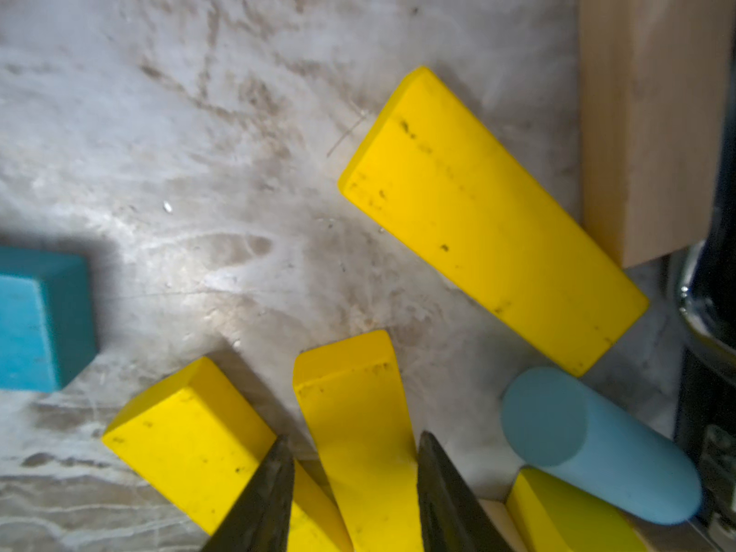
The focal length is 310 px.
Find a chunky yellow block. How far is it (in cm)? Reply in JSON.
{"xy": [432, 177], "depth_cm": 7.0}
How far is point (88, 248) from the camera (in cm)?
7.9
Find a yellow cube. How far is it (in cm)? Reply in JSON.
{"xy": [346, 376], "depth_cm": 8.4}
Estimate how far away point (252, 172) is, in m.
0.078
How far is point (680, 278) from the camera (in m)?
0.097
